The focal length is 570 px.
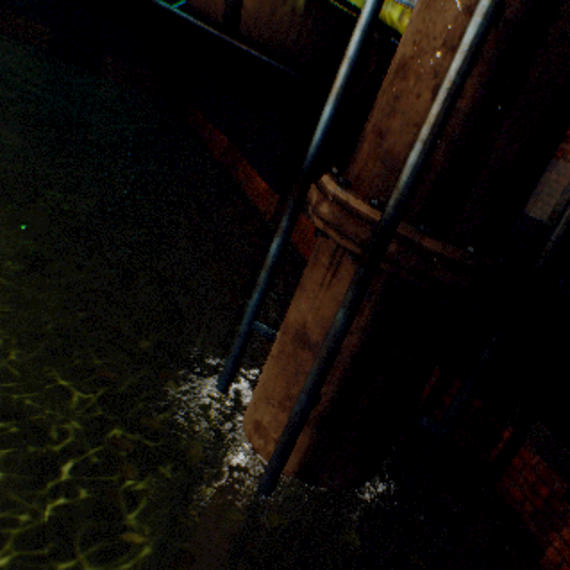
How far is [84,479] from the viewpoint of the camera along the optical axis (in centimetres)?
835

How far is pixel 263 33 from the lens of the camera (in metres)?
8.76

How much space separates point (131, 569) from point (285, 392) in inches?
194

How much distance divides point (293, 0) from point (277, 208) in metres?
2.77

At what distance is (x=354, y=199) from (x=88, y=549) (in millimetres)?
6262

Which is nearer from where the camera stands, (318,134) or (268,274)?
(318,134)

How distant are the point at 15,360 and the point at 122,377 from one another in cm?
173

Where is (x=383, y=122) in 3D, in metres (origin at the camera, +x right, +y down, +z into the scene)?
(0.54, -0.82, 3.12)

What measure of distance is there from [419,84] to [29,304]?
11.4 meters

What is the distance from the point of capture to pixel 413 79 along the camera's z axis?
299cm

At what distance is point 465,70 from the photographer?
8.34 ft

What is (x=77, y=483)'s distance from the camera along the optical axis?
8.25 meters

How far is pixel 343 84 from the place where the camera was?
354cm

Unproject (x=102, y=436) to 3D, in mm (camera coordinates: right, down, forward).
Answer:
(-2753, 2435, 9276)

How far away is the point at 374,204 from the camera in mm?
3004

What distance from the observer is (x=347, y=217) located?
9.95 feet

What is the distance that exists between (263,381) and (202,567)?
150 cm

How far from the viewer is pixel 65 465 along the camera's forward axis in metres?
8.52

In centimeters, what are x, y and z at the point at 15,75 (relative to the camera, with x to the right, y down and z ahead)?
(-614, -473, 1605)
